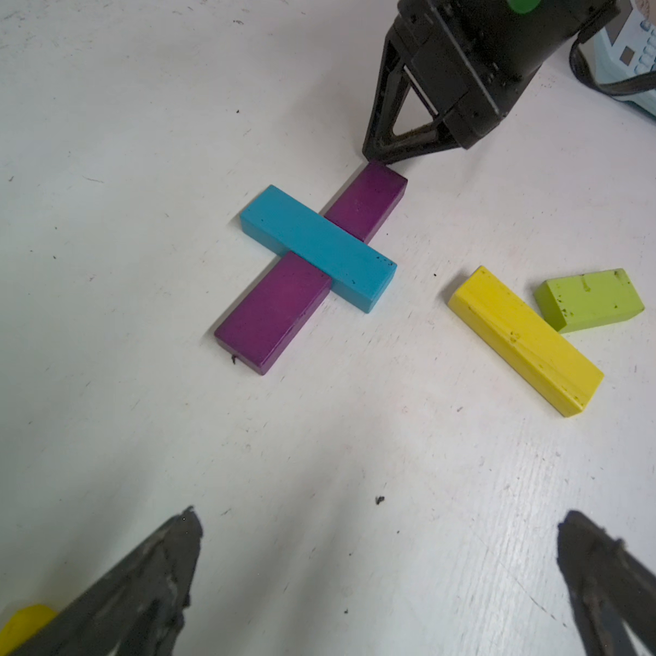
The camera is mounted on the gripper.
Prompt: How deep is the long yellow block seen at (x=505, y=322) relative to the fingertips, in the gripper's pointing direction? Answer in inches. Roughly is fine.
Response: 5 in

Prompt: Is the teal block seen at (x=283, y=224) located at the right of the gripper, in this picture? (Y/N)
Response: N

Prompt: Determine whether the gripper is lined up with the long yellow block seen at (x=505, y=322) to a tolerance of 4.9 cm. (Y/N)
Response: N

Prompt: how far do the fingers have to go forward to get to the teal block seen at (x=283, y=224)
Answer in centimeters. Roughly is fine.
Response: 15 cm

